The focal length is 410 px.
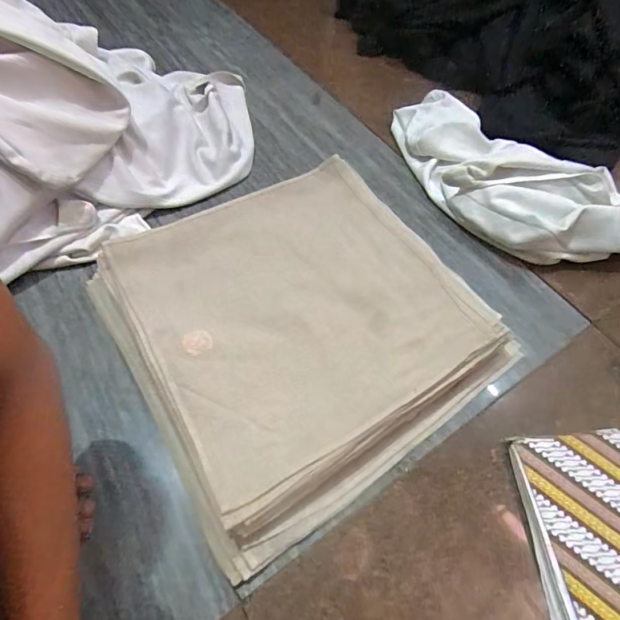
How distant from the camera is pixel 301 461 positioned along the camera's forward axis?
1.464ft

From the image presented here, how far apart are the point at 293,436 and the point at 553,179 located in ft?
1.960

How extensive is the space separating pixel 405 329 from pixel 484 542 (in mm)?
248

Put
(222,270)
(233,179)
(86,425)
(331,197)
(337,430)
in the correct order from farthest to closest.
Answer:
(233,179) > (331,197) > (222,270) > (86,425) > (337,430)

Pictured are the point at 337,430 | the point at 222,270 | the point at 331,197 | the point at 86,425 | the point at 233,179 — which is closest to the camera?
the point at 337,430

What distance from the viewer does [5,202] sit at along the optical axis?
58.2cm

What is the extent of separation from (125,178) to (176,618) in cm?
59.4

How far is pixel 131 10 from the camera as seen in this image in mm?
1089

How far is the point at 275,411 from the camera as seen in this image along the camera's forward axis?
48.0cm

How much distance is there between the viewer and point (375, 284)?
1.870 ft

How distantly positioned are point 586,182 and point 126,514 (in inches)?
32.45

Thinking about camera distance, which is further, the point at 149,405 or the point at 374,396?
the point at 149,405

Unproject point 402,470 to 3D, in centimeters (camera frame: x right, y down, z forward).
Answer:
(11.2, 18.9, 50.4)

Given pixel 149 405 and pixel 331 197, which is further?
pixel 331 197

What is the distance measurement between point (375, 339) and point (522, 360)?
0.739ft

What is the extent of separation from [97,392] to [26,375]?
0.195m

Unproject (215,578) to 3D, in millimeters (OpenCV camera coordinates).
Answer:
(-94, 268, 444)

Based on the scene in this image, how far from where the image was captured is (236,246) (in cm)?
60.9

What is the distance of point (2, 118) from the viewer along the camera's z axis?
1.776ft

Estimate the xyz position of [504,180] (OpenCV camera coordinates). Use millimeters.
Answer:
(328, -218, 665)

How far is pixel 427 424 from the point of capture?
20.49 inches

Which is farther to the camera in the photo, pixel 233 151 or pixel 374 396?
pixel 233 151

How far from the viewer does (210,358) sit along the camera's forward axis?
0.510 meters
